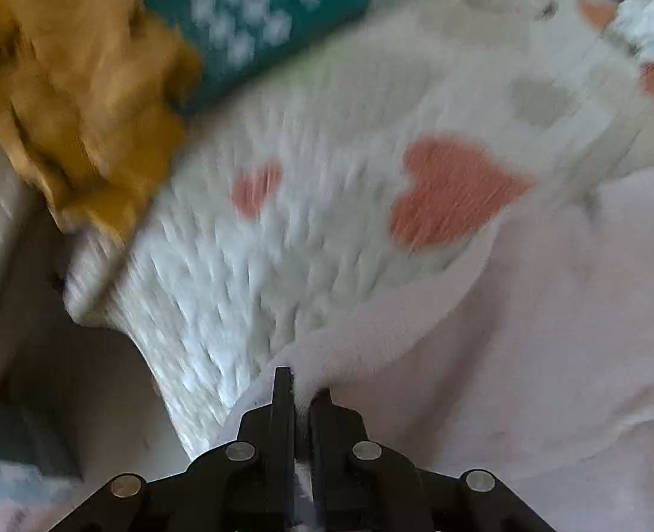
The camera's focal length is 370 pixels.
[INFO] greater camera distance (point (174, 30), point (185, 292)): point (174, 30)
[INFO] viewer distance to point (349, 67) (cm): 26
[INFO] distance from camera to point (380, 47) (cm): 27
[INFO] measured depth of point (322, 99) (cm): 25
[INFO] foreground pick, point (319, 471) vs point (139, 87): point (319, 471)
